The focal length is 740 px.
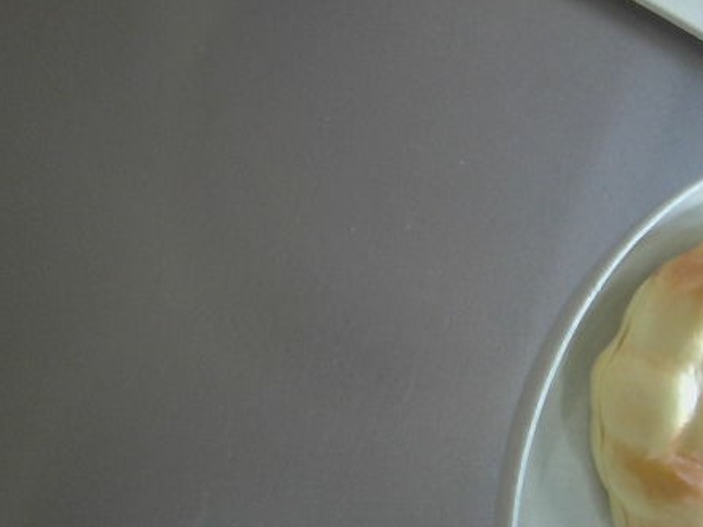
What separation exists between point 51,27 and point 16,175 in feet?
0.18

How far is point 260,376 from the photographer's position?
0.31 m

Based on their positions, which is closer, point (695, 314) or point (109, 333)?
point (695, 314)

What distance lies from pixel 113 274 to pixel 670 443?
0.696 ft

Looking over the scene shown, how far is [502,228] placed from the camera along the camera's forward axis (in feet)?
1.15

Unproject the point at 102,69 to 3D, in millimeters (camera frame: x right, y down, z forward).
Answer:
(-94, -74, 285)

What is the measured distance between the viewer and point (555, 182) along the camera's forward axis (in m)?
0.36

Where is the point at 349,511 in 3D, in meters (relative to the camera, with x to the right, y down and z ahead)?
(-0.001, 0.112, 0.330)

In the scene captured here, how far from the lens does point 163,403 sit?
0.30m

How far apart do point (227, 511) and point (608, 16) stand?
0.957ft

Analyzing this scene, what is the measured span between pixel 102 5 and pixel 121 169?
6.1cm

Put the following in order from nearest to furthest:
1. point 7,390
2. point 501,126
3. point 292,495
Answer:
point 7,390 < point 292,495 < point 501,126

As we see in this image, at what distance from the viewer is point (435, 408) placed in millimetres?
343

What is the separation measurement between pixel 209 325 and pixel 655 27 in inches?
10.41

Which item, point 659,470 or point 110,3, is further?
point 110,3

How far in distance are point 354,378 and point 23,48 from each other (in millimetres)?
185

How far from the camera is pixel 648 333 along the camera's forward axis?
0.512 feet

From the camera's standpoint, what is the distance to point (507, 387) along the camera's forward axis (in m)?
0.36

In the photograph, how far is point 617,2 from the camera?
0.37 metres

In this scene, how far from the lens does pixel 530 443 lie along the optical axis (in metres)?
0.17

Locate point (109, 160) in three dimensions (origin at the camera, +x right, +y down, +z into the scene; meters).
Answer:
(-0.093, -0.040, 0.287)

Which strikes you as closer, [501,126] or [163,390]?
[163,390]

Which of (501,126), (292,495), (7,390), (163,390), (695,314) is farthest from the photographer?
(501,126)
